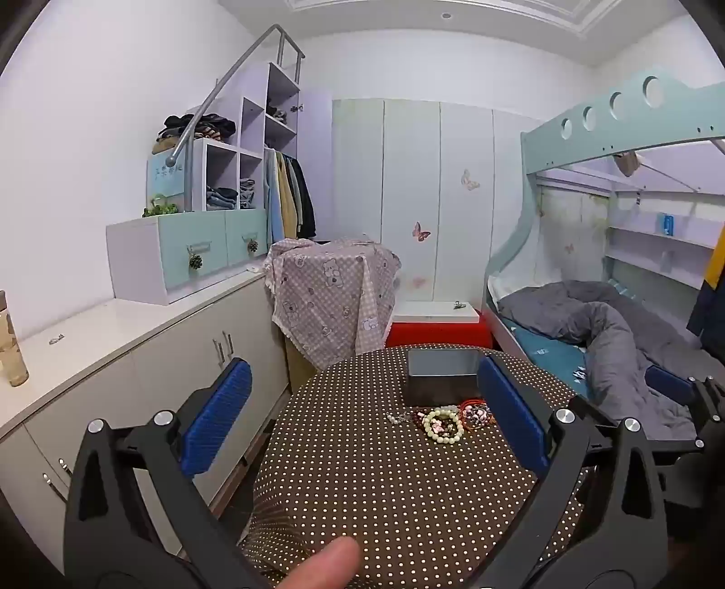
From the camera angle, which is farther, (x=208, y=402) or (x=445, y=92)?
(x=445, y=92)

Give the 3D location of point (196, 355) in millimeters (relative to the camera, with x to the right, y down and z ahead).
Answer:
(-518, 234, 733)

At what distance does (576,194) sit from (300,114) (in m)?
2.117

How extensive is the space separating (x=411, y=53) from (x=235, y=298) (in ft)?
6.623

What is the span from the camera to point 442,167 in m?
1.736

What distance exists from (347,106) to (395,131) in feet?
1.284

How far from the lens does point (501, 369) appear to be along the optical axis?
93 mm

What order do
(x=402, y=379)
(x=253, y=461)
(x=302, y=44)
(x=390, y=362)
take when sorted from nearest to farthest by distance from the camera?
1. (x=402, y=379)
2. (x=390, y=362)
3. (x=253, y=461)
4. (x=302, y=44)

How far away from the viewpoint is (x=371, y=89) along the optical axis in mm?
1659

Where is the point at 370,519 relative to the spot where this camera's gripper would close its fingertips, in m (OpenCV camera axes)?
(0.008, 0.233, 0.097)

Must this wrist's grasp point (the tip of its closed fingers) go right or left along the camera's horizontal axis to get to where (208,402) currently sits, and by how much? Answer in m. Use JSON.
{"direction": "left", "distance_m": 0.053}

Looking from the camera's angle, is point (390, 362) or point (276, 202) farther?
point (276, 202)

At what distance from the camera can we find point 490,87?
1.537 m

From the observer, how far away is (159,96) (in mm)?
822

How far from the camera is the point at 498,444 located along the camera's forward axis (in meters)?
0.328

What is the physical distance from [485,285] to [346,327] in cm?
112.7

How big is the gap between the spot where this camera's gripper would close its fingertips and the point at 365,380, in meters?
0.427

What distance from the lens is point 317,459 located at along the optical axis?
32.4 cm

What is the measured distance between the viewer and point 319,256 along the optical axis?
1.262m

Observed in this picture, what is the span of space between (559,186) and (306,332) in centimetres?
197.3

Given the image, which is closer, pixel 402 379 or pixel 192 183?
pixel 402 379

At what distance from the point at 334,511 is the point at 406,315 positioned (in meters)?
1.507

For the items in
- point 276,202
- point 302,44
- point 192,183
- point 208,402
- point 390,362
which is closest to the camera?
point 208,402

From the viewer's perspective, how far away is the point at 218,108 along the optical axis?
40.03 inches

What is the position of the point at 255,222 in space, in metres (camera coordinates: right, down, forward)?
(-0.524, -0.279, 1.264)

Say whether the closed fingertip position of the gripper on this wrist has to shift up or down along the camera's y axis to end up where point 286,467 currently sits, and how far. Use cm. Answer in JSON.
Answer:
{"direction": "down", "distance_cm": 21.7}

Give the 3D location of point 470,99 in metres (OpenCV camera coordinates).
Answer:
(0.757, -1.286, 1.588)
